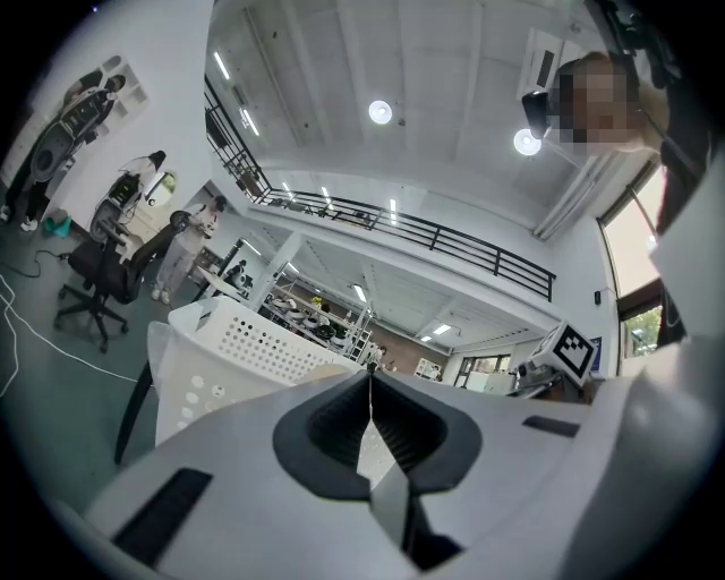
### Say how far the basket @ (245, 347) is from the spot at (458, 367).
7.04 m

### Say the depth of the basket @ (245, 347).
0.28 m

### How far away from the viewer does the spot at (467, 303) sit?
2.81 m

### Who is nearer to the camera, the spot at (497, 347) or the spot at (350, 335)?
the spot at (350, 335)

### The spot at (458, 367) or the spot at (219, 325), farther from camera?
the spot at (458, 367)

### If I'm looking through this camera, how far away is the spot at (293, 152)?
4.72 m

### Tell me the distance from the camera to the spot at (259, 150).
4.53 m

